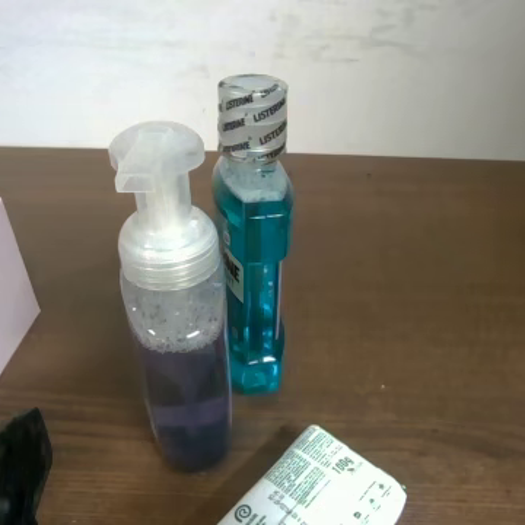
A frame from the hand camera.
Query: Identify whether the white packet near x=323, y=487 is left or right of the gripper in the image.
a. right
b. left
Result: a
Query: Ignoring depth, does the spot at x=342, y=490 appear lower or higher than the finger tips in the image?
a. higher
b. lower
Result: b
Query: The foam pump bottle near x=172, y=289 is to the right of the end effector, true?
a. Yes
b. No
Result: b
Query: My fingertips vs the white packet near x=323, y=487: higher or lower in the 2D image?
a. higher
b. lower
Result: a
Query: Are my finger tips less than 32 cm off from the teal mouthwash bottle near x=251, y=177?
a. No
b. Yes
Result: b
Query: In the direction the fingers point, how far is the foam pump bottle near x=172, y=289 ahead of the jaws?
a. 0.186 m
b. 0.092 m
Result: b
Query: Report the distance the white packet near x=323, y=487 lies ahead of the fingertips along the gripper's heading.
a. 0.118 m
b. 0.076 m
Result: b
